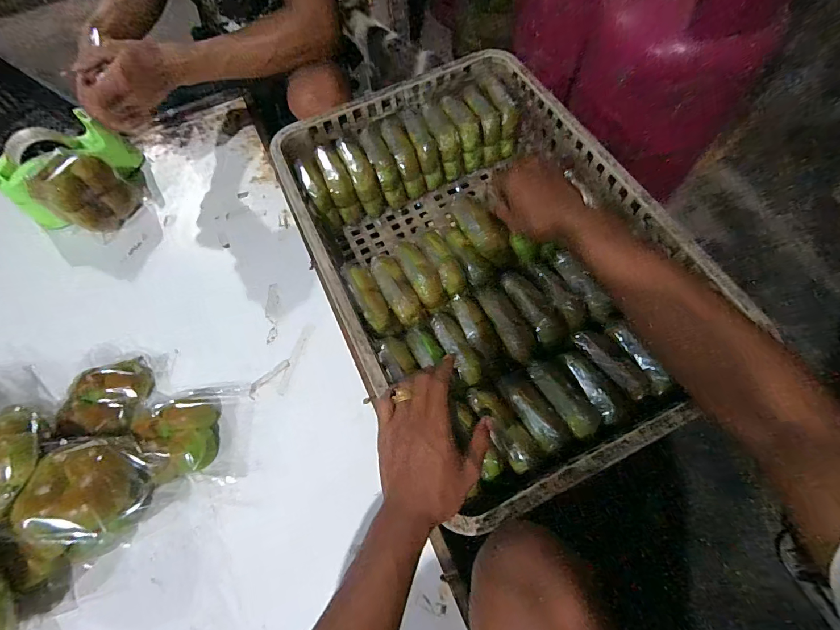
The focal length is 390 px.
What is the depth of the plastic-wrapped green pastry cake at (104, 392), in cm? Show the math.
Opposite edges: (57, 412), (154, 389)
Actual size ≈ 13.9 cm
Apparent size = sqrt((154 - 57)^2 + (412 - 389)^2) = 100 px
Depth = focal length * actual size / apparent size = 390 * 13.9 / 100 = 54.2 cm
